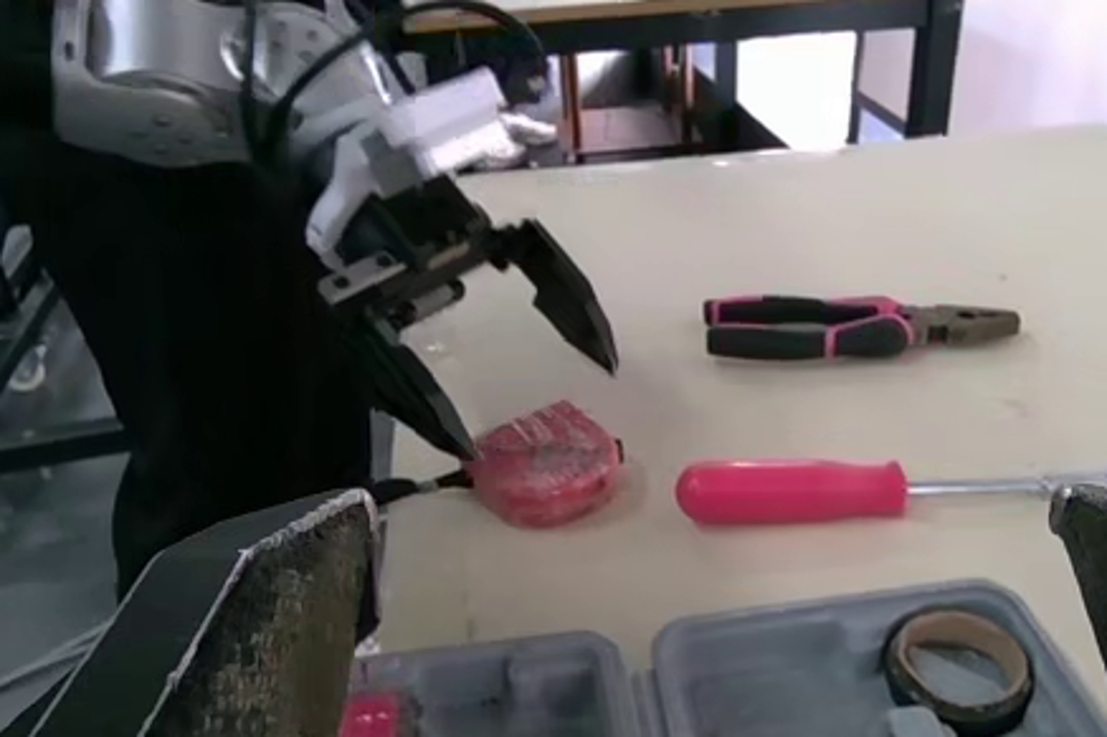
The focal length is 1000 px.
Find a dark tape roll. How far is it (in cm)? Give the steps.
Position in the image: (948, 626)
Endpoints: (894, 633), (1026, 708)
Apparent span = sqrt((1026 - 894)**2 + (708 - 633)**2) = 152 px
Actual span ~ 4.2 cm
Depth = focal length * actual span / apparent span = 1000 * 4.2 / 152 = 27.6 cm
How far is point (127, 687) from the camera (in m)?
0.06
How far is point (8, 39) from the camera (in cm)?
34.6
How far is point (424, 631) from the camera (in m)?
0.33
